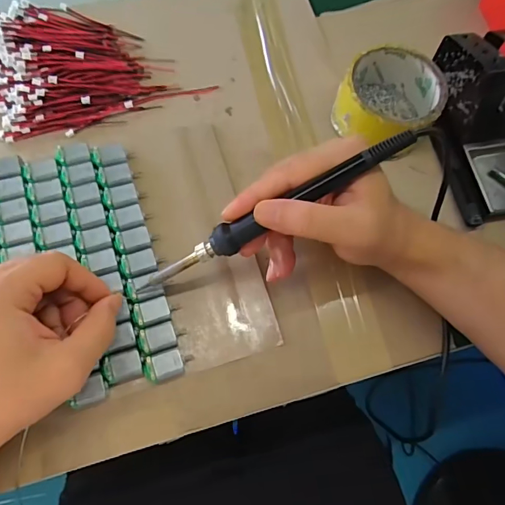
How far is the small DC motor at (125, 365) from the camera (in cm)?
30.6
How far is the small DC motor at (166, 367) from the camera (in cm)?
30.8
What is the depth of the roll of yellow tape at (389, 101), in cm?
37.9
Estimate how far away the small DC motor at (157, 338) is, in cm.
31.4
